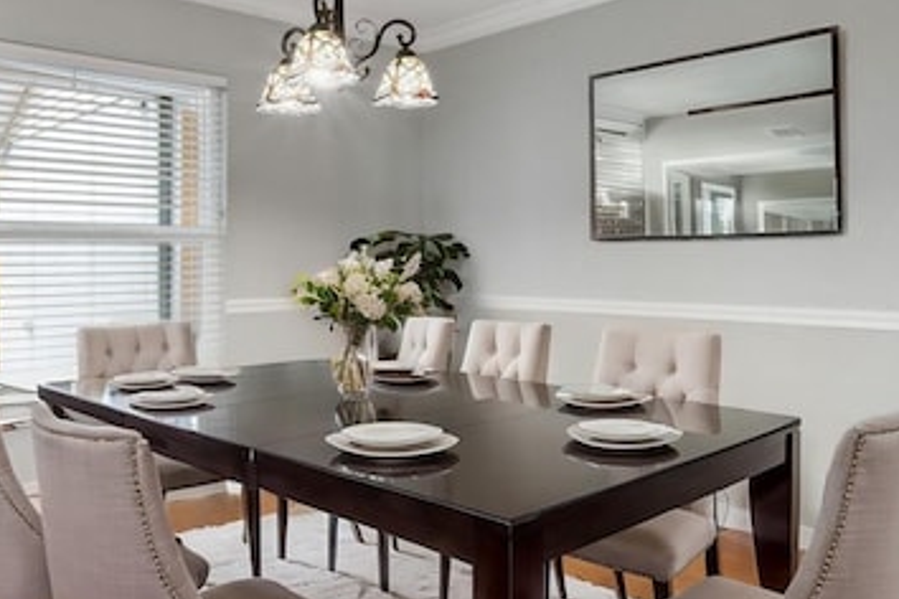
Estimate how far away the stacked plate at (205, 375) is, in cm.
298.4
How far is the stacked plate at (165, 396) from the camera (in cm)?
249.2
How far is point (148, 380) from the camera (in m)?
2.812
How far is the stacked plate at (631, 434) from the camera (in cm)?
193.5
